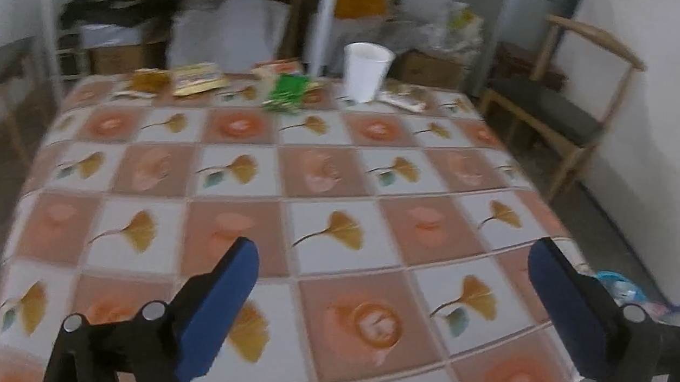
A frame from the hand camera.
Operator: If the matt white paper cup were turned to face the yellow packet near <197, 79>, would it be facing to the left or right in the photo?
Robot: left
Operator: Seen from the camera, does reaching the matt white paper cup from its right put the hand between the yellow packet near <197, 79> and the matt white paper cup?
Robot: no
